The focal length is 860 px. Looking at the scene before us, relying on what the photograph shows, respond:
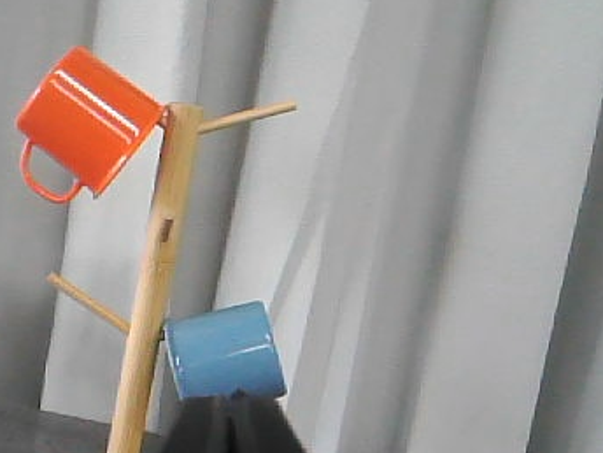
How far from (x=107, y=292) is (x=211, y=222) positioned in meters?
0.106

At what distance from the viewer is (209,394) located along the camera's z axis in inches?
21.15

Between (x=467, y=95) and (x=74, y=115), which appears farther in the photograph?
(x=467, y=95)

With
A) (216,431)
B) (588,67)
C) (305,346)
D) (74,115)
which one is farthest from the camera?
(305,346)

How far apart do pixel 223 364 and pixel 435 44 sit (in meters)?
0.306

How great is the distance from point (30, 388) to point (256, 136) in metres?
0.304

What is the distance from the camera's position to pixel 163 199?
52.8 centimetres

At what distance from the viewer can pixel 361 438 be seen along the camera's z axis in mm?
746

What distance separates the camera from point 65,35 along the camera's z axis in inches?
27.23

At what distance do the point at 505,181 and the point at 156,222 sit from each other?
288 millimetres

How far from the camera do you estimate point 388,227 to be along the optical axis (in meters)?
0.704

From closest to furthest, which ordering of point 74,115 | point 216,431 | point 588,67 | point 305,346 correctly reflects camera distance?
1. point 216,431
2. point 74,115
3. point 588,67
4. point 305,346

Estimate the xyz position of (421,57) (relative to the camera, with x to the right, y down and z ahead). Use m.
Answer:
(0.091, -0.129, 0.677)

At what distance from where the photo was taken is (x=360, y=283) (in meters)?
0.706

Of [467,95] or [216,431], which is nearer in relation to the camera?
[216,431]

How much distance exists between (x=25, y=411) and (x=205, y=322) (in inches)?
9.91

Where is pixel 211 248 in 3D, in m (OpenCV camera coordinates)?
(-0.077, 0.019, 0.737)

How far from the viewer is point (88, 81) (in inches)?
20.26

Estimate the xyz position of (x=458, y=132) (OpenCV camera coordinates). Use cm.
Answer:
(12.3, -7.4, 70.1)

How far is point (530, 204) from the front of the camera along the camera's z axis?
26.72 inches

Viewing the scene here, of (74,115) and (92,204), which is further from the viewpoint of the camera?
(92,204)

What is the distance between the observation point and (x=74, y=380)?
72.6cm

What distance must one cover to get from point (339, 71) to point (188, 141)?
17.3 cm
